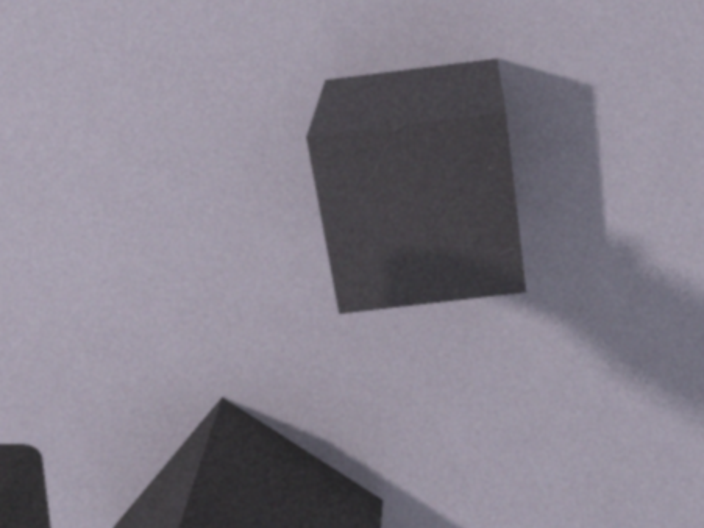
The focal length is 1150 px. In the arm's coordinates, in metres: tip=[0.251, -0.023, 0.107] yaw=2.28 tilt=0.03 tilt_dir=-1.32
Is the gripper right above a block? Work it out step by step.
Block: pixel (417, 186)
Going straight down, the gripper lands at: (469, 224)
Offset right in the image ≈ -0.007 m
Offset up in the image ≈ 0.005 m
Image right, in the arm's axes = (cos(yaw), sin(yaw)) = (cos(2.28), sin(2.28)) = (-0.651, 0.759)
Image up, in the arm's axes = (-sin(yaw), cos(yaw)) = (-0.759, -0.651)
Move = offset right · image right + offset up · image up = -0.007 · (-0.651, 0.759) + 0.005 · (-0.759, -0.651) = (0.001, -0.009) m
Goal = tip + move = (0.251, -0.023) + (0.001, -0.009) = (0.252, -0.032) m
Length of the move = √(0.001² + (-0.009)²) = 0.009 m
Lined up (within 0.02 m)? 0.009 < 0.02, so yes
